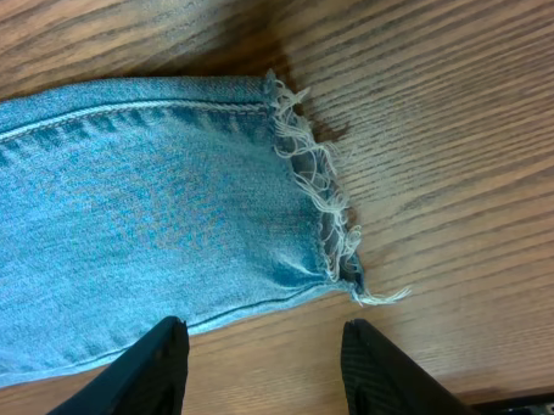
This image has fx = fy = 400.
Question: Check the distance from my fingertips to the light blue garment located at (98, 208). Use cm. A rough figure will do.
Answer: 10 cm

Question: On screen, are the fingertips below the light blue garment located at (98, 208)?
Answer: yes

